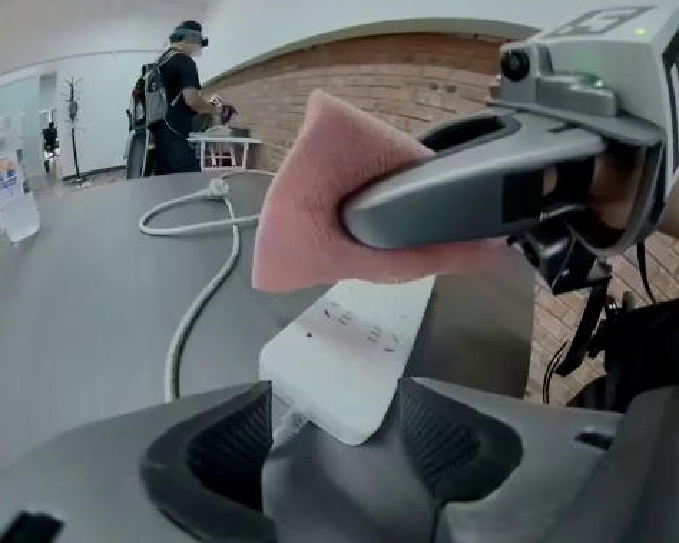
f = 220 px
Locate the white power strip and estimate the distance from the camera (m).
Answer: (357, 341), 0.147 m
